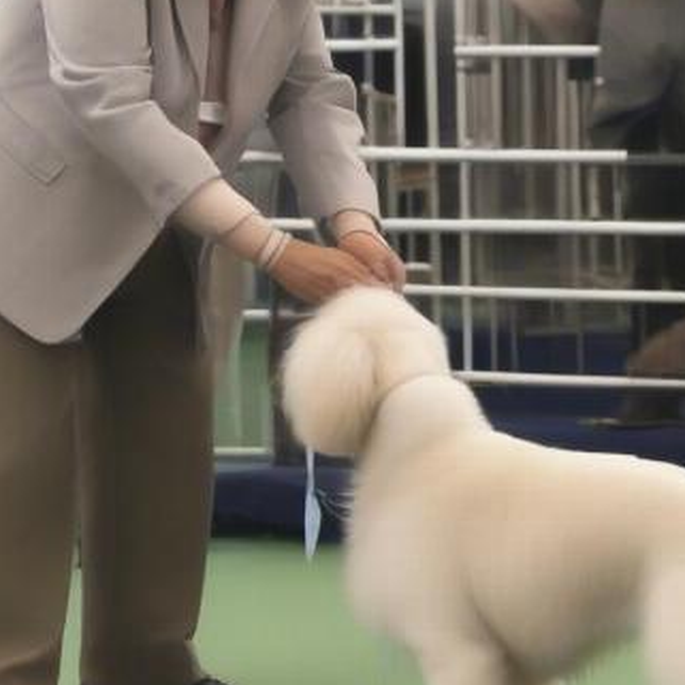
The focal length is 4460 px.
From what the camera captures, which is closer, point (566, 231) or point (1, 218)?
point (1, 218)

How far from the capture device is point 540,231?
29.6ft

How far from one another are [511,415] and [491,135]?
0.77 meters

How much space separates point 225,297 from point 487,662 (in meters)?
1.74

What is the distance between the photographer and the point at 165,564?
637cm

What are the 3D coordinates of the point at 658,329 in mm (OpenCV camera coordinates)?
(632, -26, 8922)

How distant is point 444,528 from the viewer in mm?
5141

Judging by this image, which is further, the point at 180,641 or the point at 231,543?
the point at 231,543

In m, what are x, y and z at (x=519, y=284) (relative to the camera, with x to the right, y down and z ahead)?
(0.37, -0.12, 9.24)

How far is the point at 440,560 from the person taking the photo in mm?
5154

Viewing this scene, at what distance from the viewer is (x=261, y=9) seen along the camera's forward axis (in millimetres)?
5876

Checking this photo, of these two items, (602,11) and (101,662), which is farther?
(602,11)

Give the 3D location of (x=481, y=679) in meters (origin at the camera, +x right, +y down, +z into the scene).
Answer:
(0.16, 0.39, 5.17)

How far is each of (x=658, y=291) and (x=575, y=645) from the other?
384cm

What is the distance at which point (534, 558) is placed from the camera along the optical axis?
5.02 meters

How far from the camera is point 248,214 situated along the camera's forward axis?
18.0 feet

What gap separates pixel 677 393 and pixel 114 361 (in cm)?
290

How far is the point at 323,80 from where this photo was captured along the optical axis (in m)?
6.10

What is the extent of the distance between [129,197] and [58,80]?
1.04ft

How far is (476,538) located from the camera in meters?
5.10

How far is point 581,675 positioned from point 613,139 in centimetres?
387
